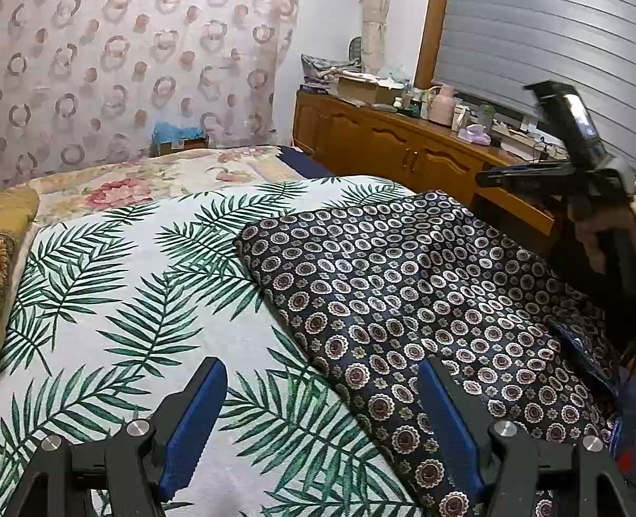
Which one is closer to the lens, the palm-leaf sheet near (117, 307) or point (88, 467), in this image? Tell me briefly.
The nearer one is point (88, 467).
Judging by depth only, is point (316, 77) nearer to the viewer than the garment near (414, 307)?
No
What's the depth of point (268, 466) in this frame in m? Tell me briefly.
I'd say 0.141 metres.
